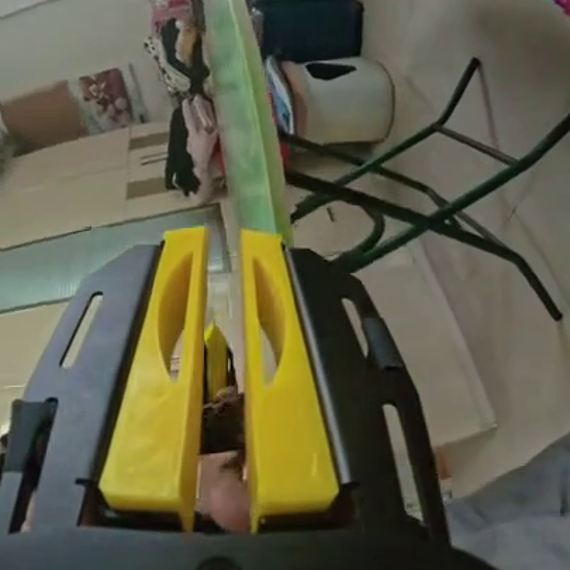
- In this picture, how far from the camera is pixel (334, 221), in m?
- 1.989 meters
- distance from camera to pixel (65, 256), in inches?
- 75.4 inches
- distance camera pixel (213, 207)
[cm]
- 207.4 centimeters
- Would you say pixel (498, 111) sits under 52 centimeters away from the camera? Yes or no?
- no
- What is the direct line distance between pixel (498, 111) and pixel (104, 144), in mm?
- 2342 millimeters
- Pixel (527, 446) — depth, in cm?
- 127.8 centimeters
